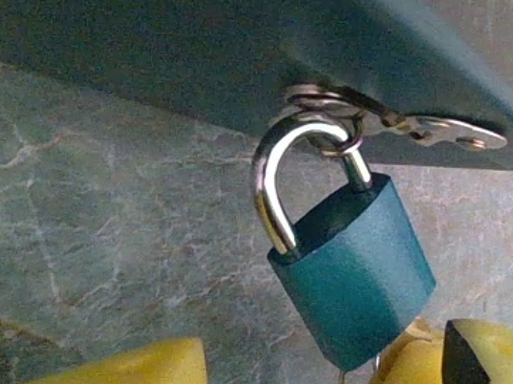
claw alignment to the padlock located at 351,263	right by 5 millimeters, up by 15 millimeters
